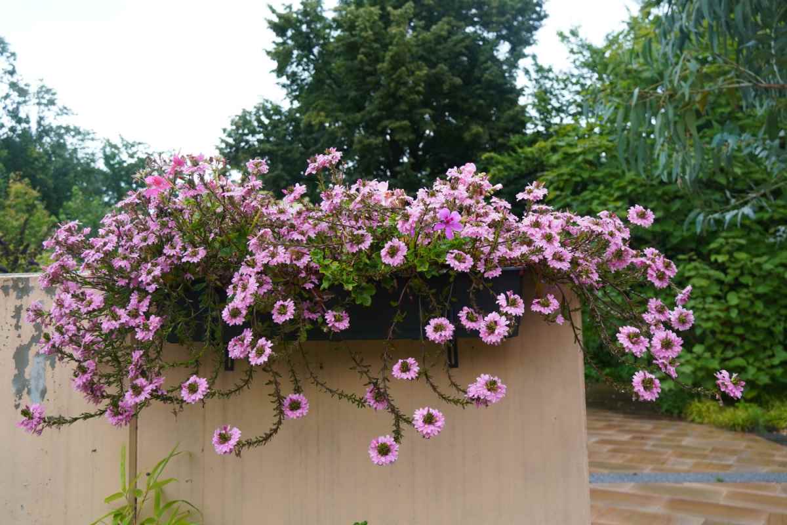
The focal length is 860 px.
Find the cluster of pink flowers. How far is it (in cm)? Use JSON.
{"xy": [306, 280], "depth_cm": 186.2}
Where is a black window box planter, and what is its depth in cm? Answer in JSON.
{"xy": [384, 312], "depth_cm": 190.5}
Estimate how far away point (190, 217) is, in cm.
199.1
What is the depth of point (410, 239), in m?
1.842
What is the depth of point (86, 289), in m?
2.058
